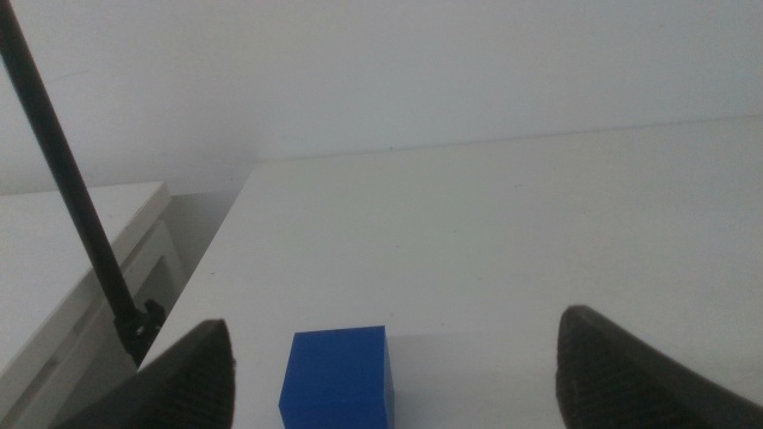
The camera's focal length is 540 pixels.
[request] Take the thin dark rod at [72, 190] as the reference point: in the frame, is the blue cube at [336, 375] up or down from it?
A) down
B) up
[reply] A
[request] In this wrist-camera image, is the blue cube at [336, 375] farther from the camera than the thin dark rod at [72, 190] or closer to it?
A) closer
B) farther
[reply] A
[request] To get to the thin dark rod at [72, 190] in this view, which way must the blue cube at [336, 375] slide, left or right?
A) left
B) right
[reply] A
